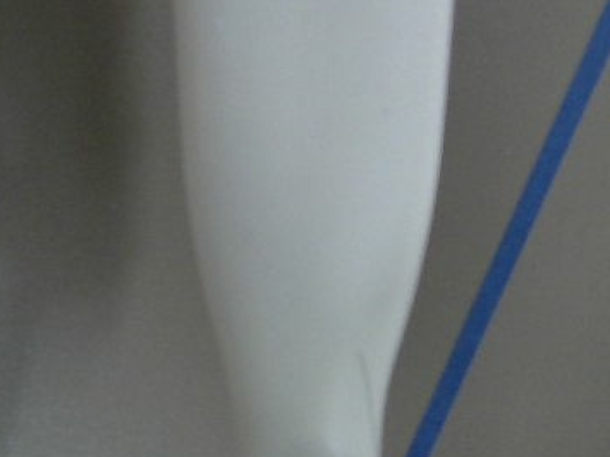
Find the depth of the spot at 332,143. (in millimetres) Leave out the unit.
108
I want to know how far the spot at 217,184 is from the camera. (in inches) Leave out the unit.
4.4
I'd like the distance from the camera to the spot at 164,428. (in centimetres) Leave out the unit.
25.7
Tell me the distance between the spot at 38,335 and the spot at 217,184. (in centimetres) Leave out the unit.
14.2
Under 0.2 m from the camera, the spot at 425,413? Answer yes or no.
No
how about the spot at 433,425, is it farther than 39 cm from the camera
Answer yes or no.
No
